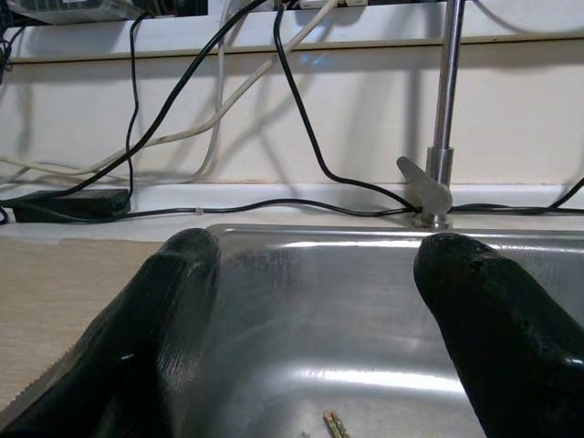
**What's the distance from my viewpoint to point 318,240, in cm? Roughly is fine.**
roughly 40 centimetres

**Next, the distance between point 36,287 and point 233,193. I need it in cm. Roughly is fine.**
roughly 26 centimetres

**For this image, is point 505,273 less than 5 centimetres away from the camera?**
no

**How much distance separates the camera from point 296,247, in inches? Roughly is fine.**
roughly 16 inches

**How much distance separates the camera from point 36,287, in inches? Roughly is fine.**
roughly 12 inches

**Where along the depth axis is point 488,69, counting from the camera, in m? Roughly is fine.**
roughly 0.43 metres

